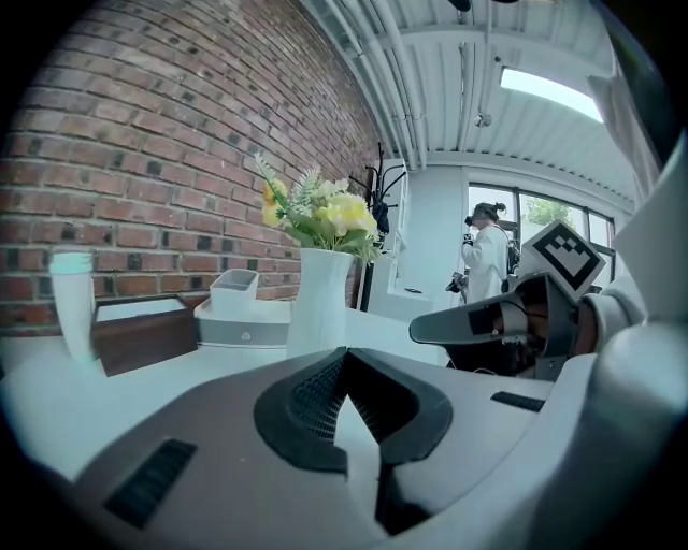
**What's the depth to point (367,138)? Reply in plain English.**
That's 48.8 inches.

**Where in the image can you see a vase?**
(320,302)

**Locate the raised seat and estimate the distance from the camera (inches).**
The camera can't see the raised seat from here.

